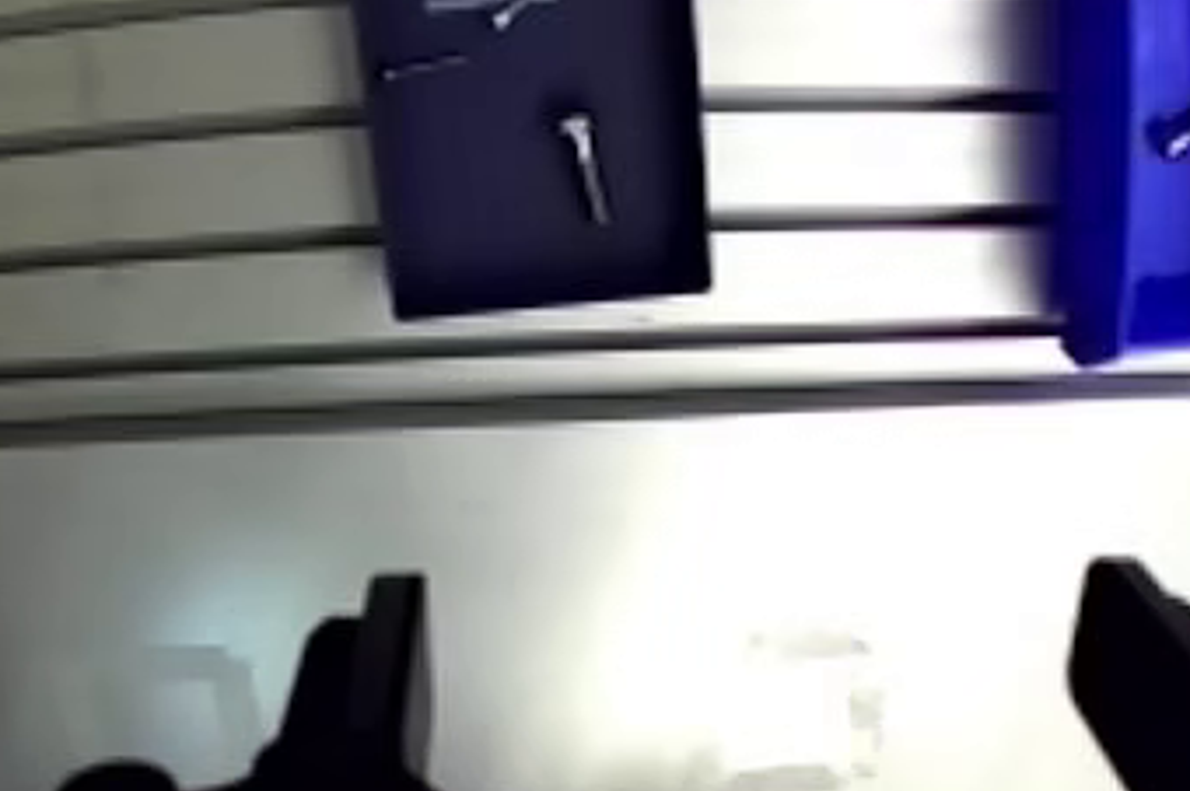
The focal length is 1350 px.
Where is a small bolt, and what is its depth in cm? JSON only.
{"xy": [582, 152], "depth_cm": 50.6}
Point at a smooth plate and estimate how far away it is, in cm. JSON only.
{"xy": [796, 544], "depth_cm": 58.3}
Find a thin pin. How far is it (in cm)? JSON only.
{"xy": [432, 64], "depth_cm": 50.1}
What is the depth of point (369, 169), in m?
0.528
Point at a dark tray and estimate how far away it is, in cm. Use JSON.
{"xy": [449, 211], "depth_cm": 52.8}
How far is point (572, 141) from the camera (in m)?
0.505
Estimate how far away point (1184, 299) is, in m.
0.532
